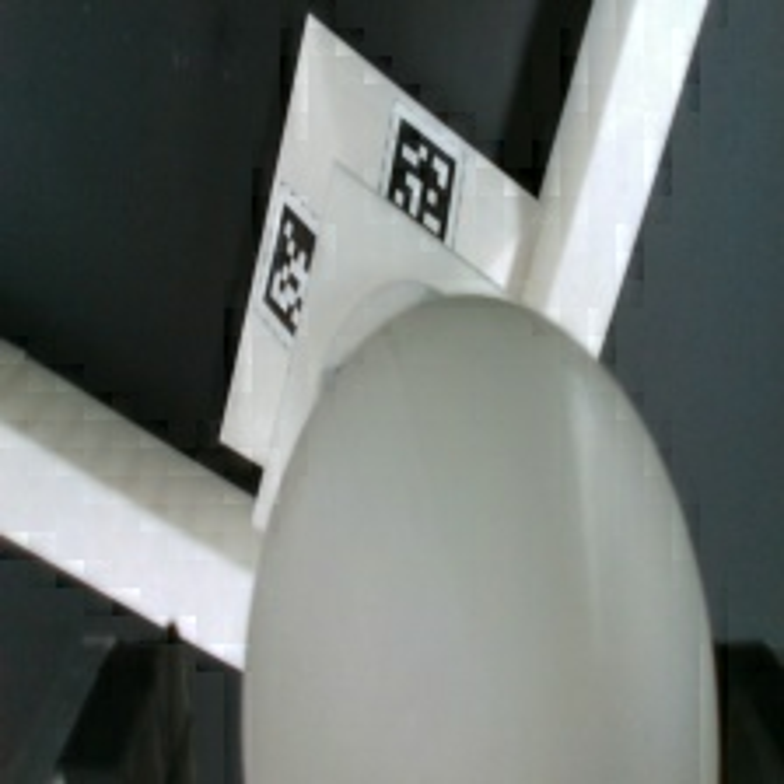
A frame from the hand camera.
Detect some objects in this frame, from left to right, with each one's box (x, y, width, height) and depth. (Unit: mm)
- white beam: [0, 343, 259, 322]; 166 mm
- white beam: [522, 0, 185, 354]; 161 mm

